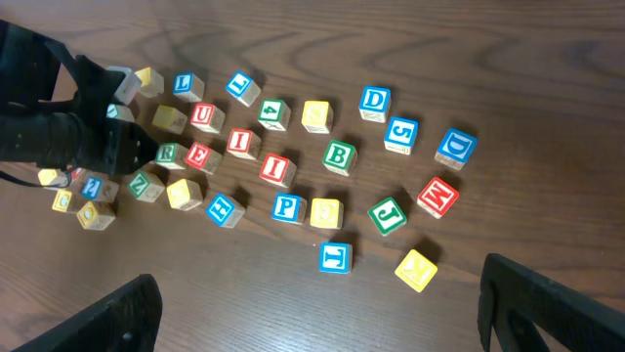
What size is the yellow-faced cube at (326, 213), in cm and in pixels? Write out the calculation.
True span ≈ 3.2 cm
Endpoints: (326, 198), (326, 228)
Span in the image = 228 − 198 = 30 px
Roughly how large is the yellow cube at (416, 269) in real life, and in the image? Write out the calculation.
True span ≈ 3.0 cm
Endpoints: (407, 282), (425, 258)
Span in the image = √((425 − 407)² + (282 − 258)²) = 30 px
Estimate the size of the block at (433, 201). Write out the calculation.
True span ≈ 3.3 cm
Endpoints: (426, 211), (447, 185)
Span in the image = √((447 − 426)² + (211 − 185)²) = 33 px
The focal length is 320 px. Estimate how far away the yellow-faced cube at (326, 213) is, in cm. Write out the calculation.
Depth = focal length × true span / span in the image = 320 × 3.2 / 30 = 34.1 cm
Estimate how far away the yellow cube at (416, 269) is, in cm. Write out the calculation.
Depth = focal length × true span / span in the image = 320 × 3.0 / 30 = 32.0 cm
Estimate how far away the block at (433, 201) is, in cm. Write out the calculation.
Depth = focal length × true span / span in the image = 320 × 3.3 / 33 = 32.0 cm
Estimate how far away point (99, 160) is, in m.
0.366
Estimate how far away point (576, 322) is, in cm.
6.1
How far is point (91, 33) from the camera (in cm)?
58.0
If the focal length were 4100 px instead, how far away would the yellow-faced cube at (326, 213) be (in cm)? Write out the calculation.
Depth = focal length × true span / span in the image = 4100 × 3.2 / 30 = 437.3 cm
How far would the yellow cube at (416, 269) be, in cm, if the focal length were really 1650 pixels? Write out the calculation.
Depth = focal length × true span / span in the image = 1650 × 3.0 / 30 = 165.0 cm
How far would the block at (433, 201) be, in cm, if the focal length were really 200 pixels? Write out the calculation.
Depth = focal length × true span / span in the image = 200 × 3.3 / 33 = 20.0 cm
